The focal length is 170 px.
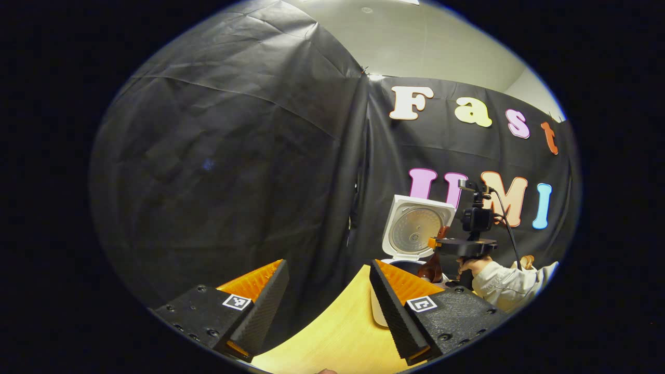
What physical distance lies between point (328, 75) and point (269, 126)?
38.9cm

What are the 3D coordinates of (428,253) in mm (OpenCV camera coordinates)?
(371, 279, 516)

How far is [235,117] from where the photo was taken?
0.826ft

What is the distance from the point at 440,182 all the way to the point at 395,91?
2.328 ft

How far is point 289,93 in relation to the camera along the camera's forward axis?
0.34m

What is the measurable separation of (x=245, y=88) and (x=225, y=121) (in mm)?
97

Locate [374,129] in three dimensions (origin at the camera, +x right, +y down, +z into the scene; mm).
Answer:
(244, -386, 861)

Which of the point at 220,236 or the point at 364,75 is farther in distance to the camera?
the point at 364,75

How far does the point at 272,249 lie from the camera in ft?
1.32

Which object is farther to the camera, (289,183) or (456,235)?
(456,235)

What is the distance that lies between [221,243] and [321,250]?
539 mm

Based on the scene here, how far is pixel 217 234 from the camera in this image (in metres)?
0.26

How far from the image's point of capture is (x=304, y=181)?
491mm

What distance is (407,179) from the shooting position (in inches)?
32.43

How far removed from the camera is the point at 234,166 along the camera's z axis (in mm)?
280

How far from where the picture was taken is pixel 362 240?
0.86m

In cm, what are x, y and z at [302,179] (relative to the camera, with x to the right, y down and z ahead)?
(-8.6, -3.4, 47.7)

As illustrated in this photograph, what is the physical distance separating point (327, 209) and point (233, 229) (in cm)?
42.0

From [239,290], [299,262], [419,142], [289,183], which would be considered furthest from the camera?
[419,142]

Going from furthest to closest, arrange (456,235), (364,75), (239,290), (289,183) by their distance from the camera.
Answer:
(364,75), (456,235), (289,183), (239,290)

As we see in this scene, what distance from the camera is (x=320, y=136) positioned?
518mm

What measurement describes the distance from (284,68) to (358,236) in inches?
35.20
